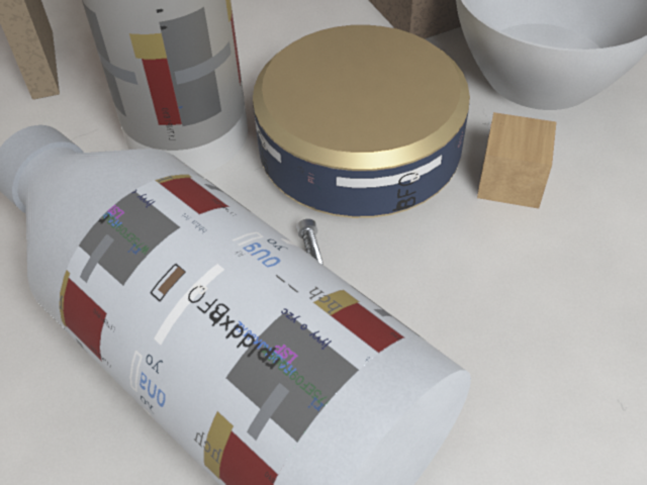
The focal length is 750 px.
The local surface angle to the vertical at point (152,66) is 0°.
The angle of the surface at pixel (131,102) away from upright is 0°.
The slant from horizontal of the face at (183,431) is 76°.
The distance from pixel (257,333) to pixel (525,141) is 14.8 centimetres.
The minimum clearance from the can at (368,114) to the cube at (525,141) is 0.9 centimetres.
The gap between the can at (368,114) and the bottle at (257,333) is 3.5 centimetres.
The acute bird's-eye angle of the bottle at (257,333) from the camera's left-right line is 43°.
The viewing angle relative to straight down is 39°.
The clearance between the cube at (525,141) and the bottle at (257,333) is 8.8 centimetres.
